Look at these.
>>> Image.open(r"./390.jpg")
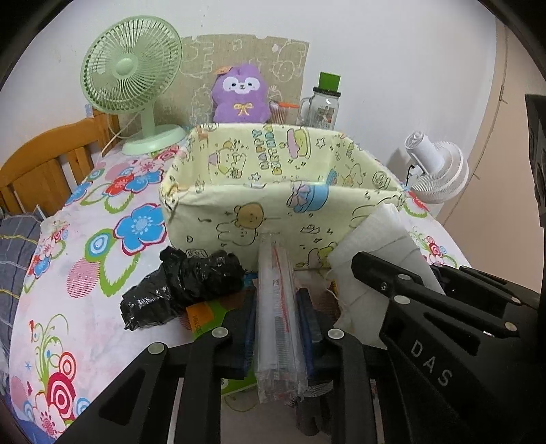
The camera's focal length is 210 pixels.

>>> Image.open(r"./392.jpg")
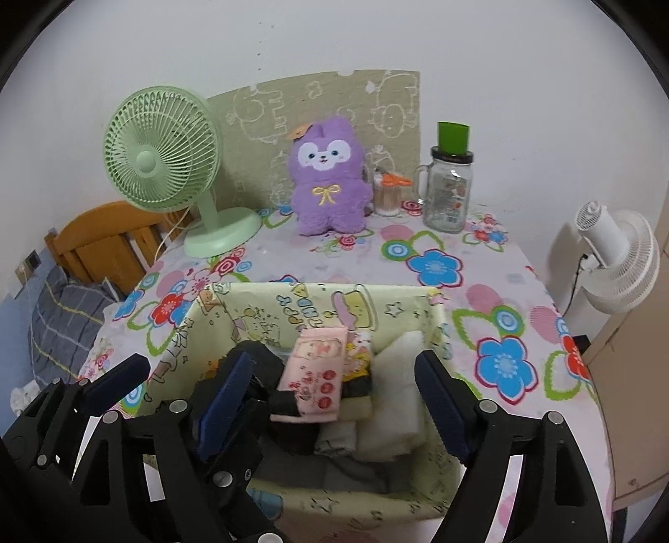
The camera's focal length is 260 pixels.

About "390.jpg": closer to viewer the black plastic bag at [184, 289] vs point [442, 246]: black plastic bag at [184, 289]
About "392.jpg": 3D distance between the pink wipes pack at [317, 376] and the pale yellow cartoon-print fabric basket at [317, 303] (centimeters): 6
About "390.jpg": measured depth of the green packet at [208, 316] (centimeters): 14
